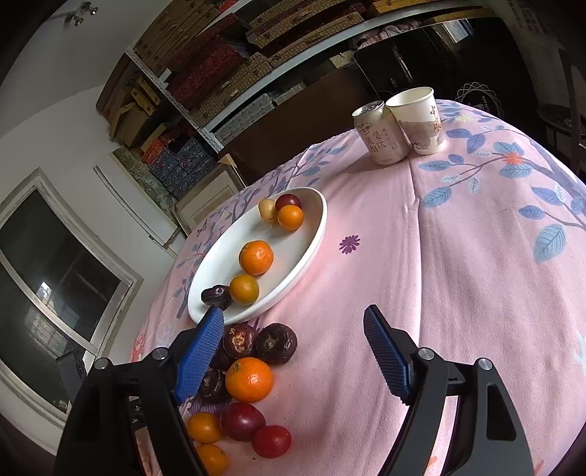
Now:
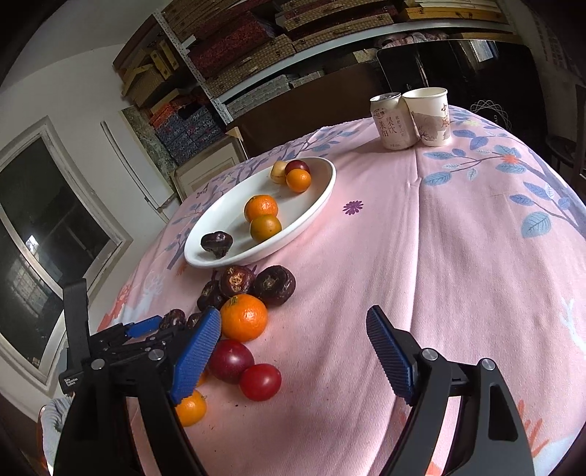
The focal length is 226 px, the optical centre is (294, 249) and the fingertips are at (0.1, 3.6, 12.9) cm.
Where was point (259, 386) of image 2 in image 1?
[271, 445]
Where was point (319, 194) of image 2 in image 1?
[314, 232]
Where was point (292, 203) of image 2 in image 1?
[287, 243]
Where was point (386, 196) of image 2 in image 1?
[383, 226]
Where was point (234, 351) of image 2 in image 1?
[244, 414]
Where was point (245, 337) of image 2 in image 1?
[253, 399]
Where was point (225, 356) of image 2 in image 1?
[236, 418]
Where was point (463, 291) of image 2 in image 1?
[470, 339]
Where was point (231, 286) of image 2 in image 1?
[235, 346]
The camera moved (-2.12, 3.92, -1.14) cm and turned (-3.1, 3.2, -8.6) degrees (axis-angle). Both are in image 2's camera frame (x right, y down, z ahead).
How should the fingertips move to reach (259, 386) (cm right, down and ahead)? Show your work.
Match in image 1: (271, 445)
Lens distortion: too large to triangulate
Estimated depth ≈ 13.2 cm
Right of the camera ≈ -2.4 cm
Down from the camera ≈ 9.2 cm
Offset = (right, down, depth) − fingertips = (-2.4, 9.2, 13.2) − (0.1, 3.6, 12.9) = (-2.5, 5.6, 0.3) cm
Would the fingertips close on that exact spot? no
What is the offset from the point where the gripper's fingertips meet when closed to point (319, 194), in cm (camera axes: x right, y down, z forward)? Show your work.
Match in image 1: (314, 232)
Lens distortion: small
Without the rotation = (314, 232) rotated by (3.1, -3.2, 8.6) degrees = (305, 222)
Parallax in y = 222 − 194 = 28 px
Pixels from centre = 222 − 249 = -27 px
Depth = (focal length × move down − pixels from centre × move ahead) ÷ parallax = (226 × 3.92 − (-27) × (-1.14)) ÷ 28 = (885.92 − 30.78) ÷ 28 = 855.14 ÷ 28 = 30.5 cm
Right of the camera ≈ 3.5 cm
Down from the camera ≈ -7.6 cm
Offset = (right, down, depth) − fingertips = (3.5, -7.6, 30.5) − (0.1, 3.6, 12.9) = (3.4, -11.2, 17.6) cm
Would the fingertips close on that exact spot? no
